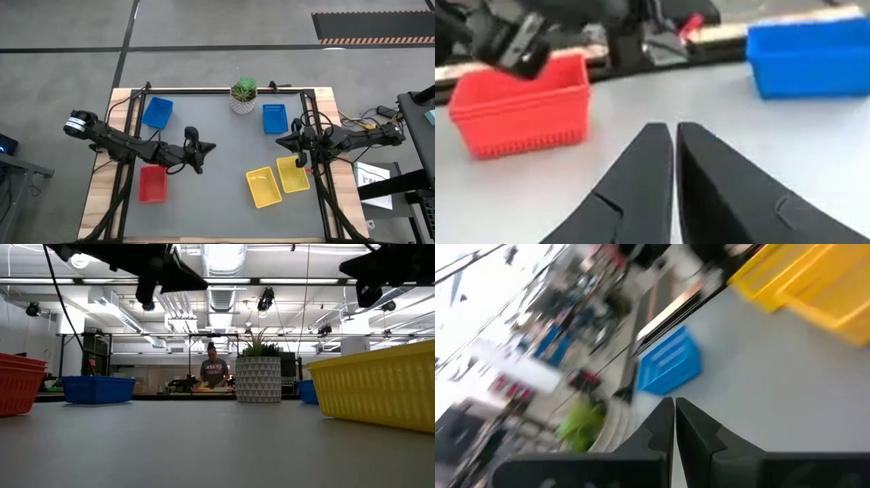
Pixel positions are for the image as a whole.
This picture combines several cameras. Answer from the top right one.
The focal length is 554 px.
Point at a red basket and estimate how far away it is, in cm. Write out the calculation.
Location: (520, 104)
Opposite edges: (452, 121), (591, 94)
Size in the image = sqrt((591 - 452)**2 + (121 - 94)**2) = 142 px
Physical size ~ 14.8 cm
Depth = focal length * physical size / size in the image = 554 * 14.8 / 142 = 57.7 cm
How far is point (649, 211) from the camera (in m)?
0.070
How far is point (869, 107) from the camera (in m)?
0.595
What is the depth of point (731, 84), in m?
0.696
